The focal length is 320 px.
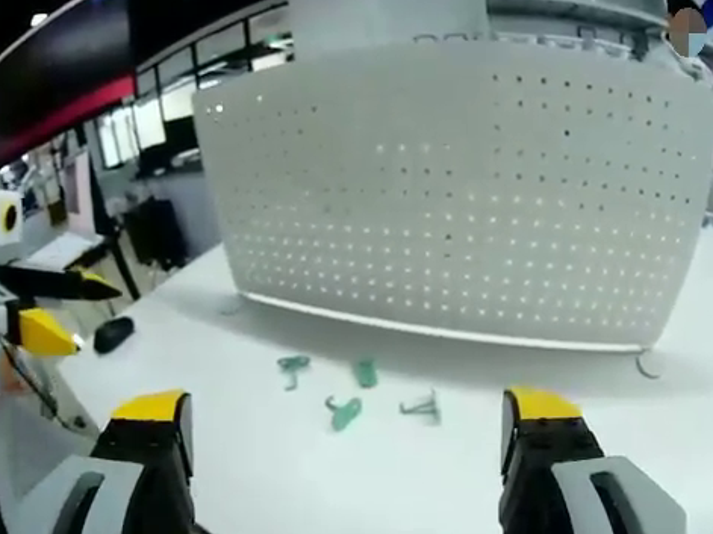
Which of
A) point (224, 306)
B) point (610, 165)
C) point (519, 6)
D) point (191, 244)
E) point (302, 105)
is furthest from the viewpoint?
point (191, 244)

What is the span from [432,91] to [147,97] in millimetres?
5612

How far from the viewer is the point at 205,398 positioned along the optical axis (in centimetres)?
36.3

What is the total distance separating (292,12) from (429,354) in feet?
9.91

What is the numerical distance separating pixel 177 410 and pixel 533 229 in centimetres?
35.5

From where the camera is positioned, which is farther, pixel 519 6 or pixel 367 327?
pixel 519 6

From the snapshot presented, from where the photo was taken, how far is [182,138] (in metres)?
2.45

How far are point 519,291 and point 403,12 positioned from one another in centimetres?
275.8

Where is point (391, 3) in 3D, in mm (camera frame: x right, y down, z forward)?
(321, -2229, 2039)

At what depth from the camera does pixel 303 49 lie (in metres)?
2.32

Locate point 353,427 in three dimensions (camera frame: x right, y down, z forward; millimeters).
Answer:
(-2, 177, 323)

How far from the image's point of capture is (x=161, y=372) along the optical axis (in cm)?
39.9

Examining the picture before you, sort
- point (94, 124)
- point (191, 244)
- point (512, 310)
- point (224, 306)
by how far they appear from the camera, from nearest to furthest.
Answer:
point (512, 310), point (224, 306), point (191, 244), point (94, 124)

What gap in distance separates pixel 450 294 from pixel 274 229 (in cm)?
26.3

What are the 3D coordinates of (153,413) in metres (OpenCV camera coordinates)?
(-0.064, 0.048, 0.080)

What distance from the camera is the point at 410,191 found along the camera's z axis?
1.153ft

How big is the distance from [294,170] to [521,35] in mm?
2007

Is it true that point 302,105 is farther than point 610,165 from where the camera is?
Yes

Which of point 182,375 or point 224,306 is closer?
point 182,375

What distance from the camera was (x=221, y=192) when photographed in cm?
46.3

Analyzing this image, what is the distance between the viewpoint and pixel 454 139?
0.30 m

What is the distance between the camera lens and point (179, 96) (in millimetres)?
3717

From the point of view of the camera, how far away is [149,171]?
96.26 inches
